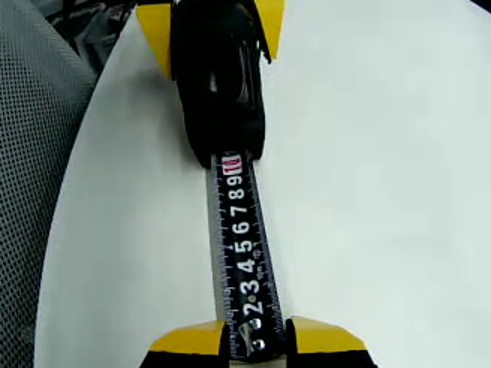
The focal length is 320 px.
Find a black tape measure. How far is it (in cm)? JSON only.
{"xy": [244, 265], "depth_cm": 13.7}
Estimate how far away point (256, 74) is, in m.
0.159
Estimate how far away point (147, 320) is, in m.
0.132
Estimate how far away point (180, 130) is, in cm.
21.3
